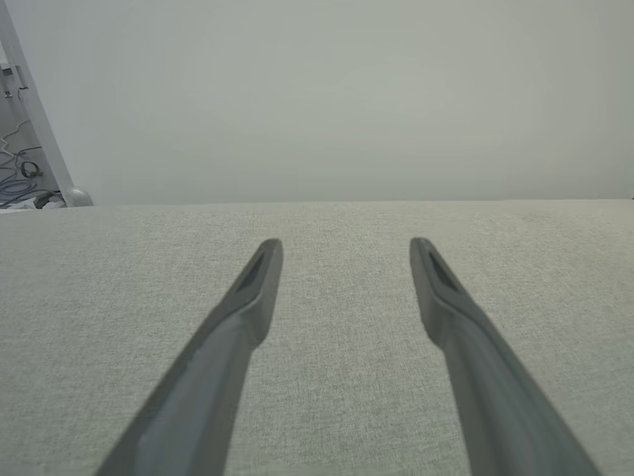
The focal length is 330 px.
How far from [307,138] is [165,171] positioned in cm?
26.2

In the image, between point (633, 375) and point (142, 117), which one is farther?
point (142, 117)

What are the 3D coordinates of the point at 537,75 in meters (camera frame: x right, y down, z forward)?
(0.358, -0.263, 0.486)

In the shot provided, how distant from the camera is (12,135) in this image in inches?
58.42

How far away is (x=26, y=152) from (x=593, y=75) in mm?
1855

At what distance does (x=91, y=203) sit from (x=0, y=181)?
0.861 m

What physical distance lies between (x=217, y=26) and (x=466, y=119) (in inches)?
16.37

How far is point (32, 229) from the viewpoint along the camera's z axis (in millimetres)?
319

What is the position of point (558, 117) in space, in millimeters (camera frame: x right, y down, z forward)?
(424, -212, 529)

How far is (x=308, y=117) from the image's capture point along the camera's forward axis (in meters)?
0.525

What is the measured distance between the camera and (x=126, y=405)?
18.1 centimetres

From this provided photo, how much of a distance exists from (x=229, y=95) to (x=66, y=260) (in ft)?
1.115

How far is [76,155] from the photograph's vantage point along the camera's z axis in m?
0.565

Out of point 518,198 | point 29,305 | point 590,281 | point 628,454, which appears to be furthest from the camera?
point 518,198

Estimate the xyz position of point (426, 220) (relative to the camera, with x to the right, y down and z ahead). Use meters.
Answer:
(0.124, -0.020, 0.357)

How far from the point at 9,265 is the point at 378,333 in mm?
306

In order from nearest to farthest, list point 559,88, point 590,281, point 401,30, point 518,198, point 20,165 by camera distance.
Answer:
point 590,281 → point 401,30 → point 559,88 → point 518,198 → point 20,165

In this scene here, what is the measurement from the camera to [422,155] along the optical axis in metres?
0.569

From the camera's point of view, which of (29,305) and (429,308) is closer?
(429,308)

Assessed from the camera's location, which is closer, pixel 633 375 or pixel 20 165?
pixel 633 375

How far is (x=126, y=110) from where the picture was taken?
1.690 feet

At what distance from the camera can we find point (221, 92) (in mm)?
499

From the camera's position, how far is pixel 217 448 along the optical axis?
0.064 metres
